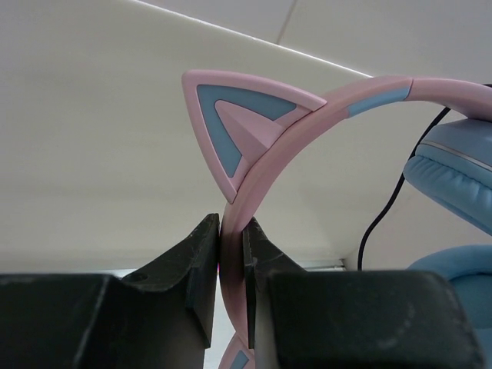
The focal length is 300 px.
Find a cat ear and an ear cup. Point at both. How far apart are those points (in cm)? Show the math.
Cat ear: pixel (240, 113), depth ≈ 11.2 cm
Ear cup: pixel (450, 168), depth ≈ 12.6 cm
Gap in the image plane ≈ 9.1 cm
Depth gap = 12.6 - 11.2 = 1.4 cm
Straight-line distance = √(gap in the image plane² + depth gap²) = √(9.1² + 1.4²) = 9.2 cm
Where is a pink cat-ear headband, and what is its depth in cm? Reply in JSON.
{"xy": [254, 122], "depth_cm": 11.3}
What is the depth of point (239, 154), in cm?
11.7
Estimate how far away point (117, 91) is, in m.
0.384
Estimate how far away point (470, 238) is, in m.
0.679
